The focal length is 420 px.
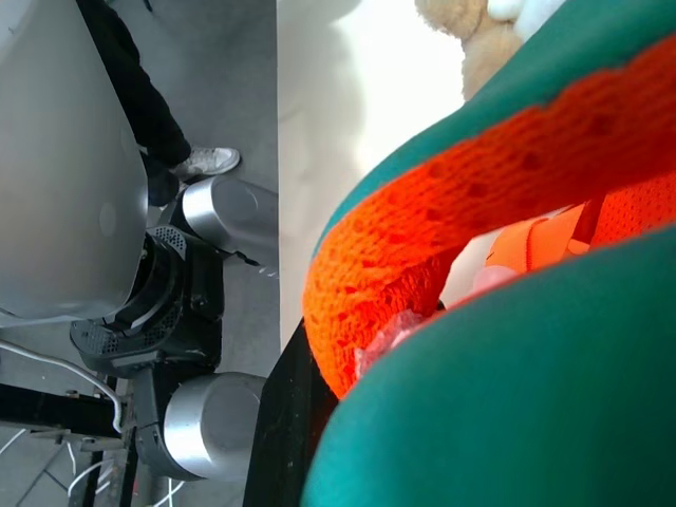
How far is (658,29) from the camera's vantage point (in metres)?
0.044

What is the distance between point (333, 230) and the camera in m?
0.059

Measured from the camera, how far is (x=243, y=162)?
1.159m

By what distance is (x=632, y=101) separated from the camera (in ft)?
0.151

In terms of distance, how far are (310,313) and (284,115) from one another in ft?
1.011

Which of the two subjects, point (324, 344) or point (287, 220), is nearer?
point (324, 344)

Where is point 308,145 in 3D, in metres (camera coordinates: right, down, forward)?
(-0.017, -0.084, 0.320)

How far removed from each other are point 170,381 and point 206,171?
914 mm

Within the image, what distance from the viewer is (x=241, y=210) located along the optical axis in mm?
453

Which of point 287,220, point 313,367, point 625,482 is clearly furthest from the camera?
point 287,220

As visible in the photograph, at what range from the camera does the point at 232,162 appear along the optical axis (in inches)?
45.69

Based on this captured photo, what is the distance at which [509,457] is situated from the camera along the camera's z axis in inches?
1.72

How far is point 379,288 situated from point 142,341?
326mm

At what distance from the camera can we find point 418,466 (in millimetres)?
46

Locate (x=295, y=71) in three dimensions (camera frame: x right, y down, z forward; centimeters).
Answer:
(-3.1, -16.1, 36.4)

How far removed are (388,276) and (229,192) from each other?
0.417 metres

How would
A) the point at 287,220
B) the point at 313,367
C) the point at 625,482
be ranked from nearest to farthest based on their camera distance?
the point at 625,482
the point at 313,367
the point at 287,220

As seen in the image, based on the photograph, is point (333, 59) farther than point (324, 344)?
Yes

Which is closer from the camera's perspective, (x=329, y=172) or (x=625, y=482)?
(x=625, y=482)

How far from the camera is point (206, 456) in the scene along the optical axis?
315mm

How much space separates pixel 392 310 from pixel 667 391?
3.3 cm

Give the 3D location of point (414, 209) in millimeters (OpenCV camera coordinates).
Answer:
(11, -6, 56)

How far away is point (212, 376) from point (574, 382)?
345 mm
